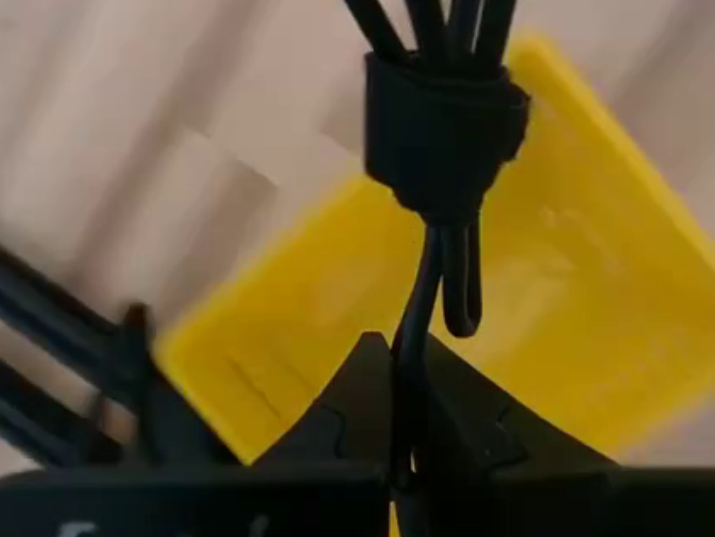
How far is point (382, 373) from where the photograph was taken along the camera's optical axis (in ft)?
0.282

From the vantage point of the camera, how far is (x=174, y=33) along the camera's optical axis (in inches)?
9.10

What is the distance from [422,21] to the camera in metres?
0.069

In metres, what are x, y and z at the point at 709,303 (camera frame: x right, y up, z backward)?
(0.105, -0.010, -0.164)

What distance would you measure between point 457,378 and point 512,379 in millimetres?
153

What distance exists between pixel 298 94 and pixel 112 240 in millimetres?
109

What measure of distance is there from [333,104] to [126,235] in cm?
11.2

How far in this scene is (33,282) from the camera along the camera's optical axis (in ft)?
0.824

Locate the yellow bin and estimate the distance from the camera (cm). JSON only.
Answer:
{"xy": [602, 296], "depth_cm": 21.8}

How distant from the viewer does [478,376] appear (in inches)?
3.35

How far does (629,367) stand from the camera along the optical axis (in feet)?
0.619

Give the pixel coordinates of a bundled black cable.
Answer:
[435,118]

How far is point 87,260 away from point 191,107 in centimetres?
8.8

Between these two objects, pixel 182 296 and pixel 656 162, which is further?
pixel 182 296

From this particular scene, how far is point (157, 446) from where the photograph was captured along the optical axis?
0.236m

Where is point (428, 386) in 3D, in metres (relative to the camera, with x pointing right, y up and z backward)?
(0.011, -0.018, -0.083)

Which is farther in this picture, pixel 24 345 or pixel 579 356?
pixel 24 345

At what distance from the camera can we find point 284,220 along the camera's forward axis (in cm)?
24.0

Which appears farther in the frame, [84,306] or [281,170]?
[84,306]
